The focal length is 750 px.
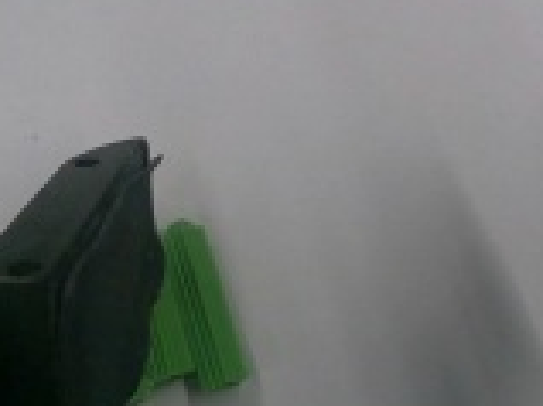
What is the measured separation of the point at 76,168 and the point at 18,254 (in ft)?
0.07

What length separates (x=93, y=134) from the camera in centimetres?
12.4

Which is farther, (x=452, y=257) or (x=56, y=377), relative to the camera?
(x=452, y=257)

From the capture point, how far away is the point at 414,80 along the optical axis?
0.426 feet

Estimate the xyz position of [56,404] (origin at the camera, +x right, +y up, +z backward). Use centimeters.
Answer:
(-1.9, -1.7, -6.7)

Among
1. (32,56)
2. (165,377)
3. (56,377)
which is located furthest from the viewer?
(32,56)

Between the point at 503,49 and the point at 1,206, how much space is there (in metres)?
0.09

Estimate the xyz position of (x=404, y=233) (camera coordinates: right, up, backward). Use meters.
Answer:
(0.022, -0.005, -0.120)

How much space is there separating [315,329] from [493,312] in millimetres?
28

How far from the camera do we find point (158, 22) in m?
0.13

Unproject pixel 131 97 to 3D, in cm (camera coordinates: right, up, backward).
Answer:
(-2.4, 1.8, -12.6)

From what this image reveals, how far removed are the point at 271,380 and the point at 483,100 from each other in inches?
2.38

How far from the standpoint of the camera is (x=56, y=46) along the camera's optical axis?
129mm

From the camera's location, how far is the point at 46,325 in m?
0.07

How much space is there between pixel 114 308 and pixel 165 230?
0.04 metres

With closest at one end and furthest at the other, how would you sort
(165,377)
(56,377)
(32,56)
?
1. (56,377)
2. (165,377)
3. (32,56)

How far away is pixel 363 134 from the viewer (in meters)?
0.13

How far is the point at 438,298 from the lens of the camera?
0.12 m

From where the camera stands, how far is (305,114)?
0.13 metres

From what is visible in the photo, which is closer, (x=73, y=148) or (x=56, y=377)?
(x=56, y=377)

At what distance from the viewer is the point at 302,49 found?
5.15 inches

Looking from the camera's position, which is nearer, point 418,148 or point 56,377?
point 56,377

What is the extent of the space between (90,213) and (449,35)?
3.27 inches
